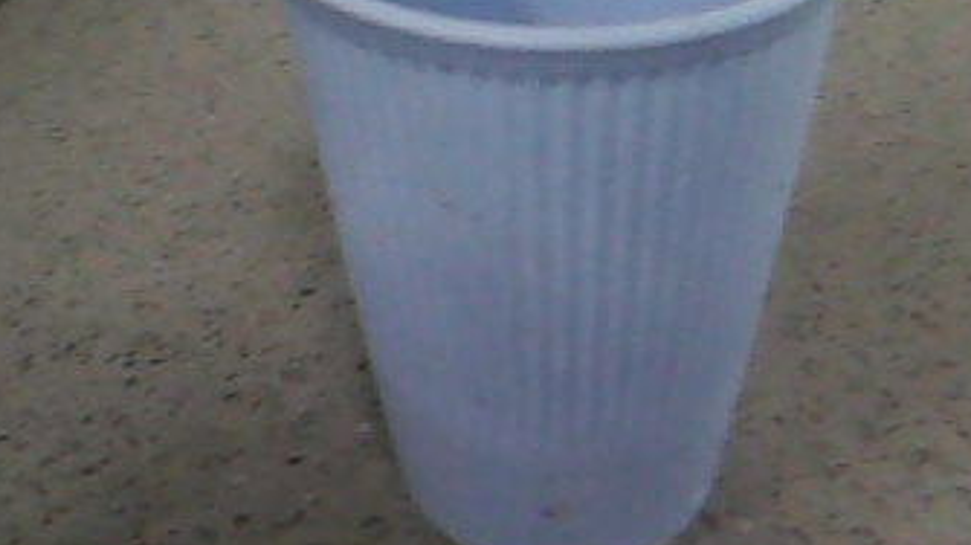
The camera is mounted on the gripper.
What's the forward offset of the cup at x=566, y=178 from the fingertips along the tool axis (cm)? 5.7 centimetres.
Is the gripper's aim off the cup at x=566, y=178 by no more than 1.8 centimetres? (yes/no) Yes.
